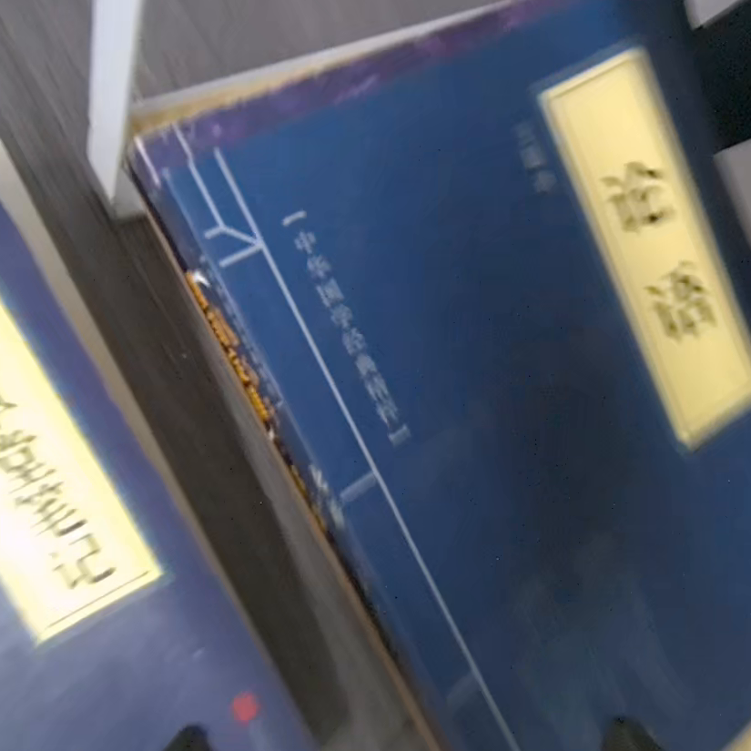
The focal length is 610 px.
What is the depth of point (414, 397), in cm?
13.2
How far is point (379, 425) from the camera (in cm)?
12.9
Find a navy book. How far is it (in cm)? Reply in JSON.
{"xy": [455, 230], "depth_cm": 13.7}
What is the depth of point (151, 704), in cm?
15.3
